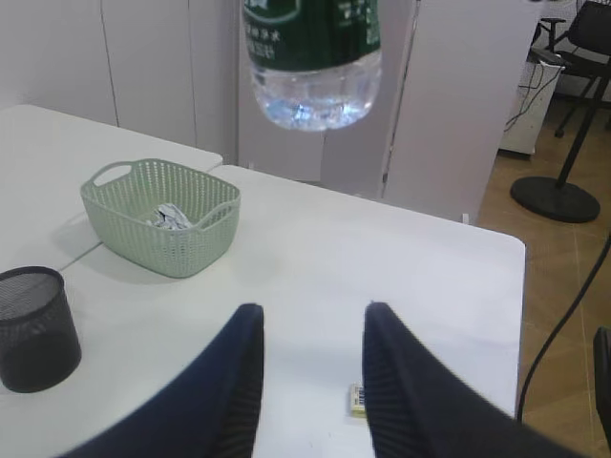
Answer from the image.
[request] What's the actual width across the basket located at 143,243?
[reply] Around 9 inches across.
